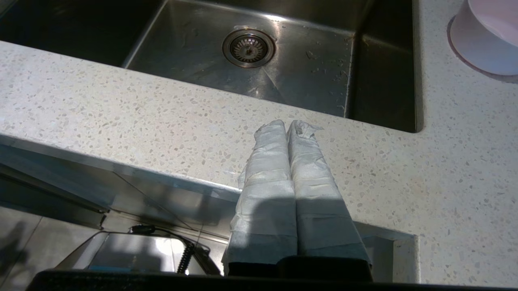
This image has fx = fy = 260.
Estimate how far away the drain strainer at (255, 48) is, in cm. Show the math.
Real size ≈ 12.2 cm
Edge pixels: (222, 48), (274, 48)
Apparent size = 274 - 222 = 52 px
Depth = focal length · real size / apparent size = 260 · 12.2 / 52 = 61.0 cm
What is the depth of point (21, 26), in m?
0.38
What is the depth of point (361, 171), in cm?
22.5
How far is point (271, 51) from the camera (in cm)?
61.4
